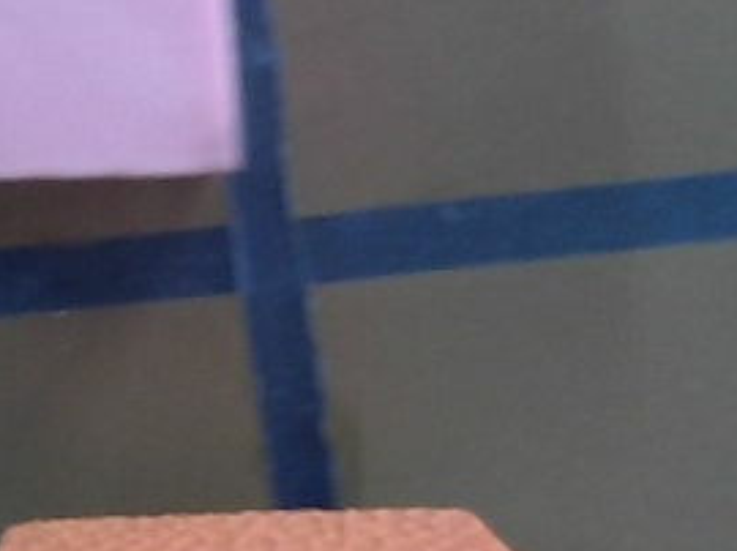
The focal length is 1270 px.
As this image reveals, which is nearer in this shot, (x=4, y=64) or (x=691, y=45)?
(x=4, y=64)

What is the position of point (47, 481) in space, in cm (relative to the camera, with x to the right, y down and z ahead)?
(-4.5, 2.9, 17.5)

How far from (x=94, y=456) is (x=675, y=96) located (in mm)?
94

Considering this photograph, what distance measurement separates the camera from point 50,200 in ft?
0.56

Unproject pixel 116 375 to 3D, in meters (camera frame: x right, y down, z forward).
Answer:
(-0.035, 0.014, 0.174)

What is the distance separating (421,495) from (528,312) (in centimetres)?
2.9

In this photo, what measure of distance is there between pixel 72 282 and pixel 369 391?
4.4cm

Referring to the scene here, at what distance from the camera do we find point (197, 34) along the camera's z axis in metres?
0.12

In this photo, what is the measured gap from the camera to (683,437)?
0.19 m

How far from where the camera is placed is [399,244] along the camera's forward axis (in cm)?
17.8

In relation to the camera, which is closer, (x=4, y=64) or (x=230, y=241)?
(x=4, y=64)

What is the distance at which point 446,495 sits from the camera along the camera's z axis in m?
0.18

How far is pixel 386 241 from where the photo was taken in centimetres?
17.7

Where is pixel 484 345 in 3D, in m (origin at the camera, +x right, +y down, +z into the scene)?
(0.016, 0.010, 0.181)

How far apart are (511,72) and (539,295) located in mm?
31

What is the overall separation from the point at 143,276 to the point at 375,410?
37 millimetres

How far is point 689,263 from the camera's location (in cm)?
18.4

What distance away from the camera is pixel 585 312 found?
18.2cm

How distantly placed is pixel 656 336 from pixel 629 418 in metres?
0.01

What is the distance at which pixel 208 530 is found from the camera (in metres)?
0.14
